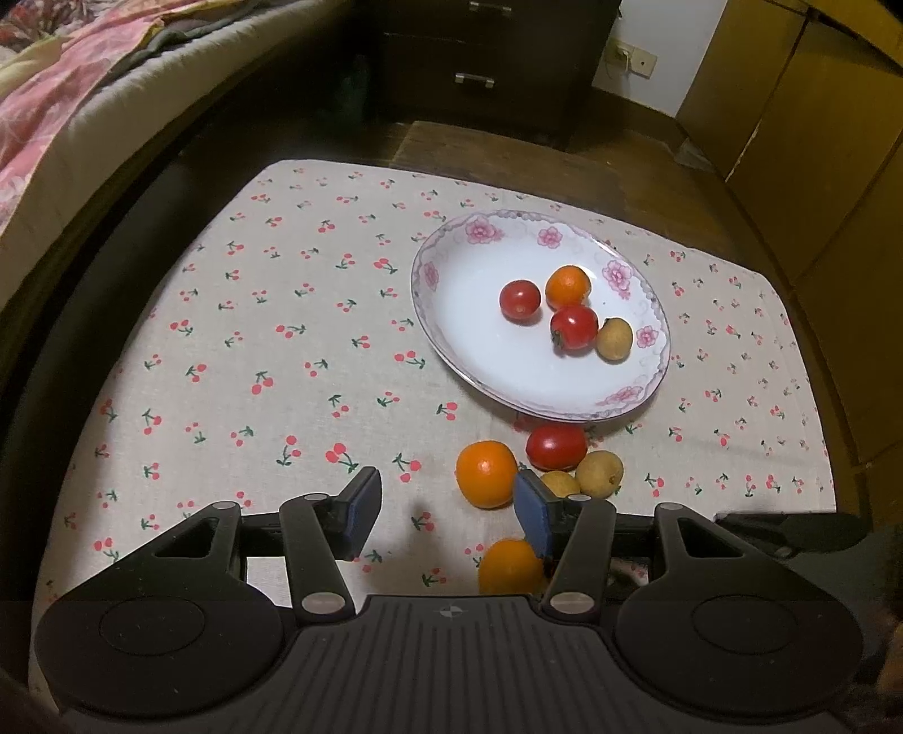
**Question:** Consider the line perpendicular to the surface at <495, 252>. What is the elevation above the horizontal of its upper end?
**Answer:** Around 67 deg.

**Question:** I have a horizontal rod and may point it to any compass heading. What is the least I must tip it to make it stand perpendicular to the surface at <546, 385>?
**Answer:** Around 85 deg.

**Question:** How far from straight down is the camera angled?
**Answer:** Around 34 deg.

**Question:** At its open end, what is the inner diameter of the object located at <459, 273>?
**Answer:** Around 0.177 m.

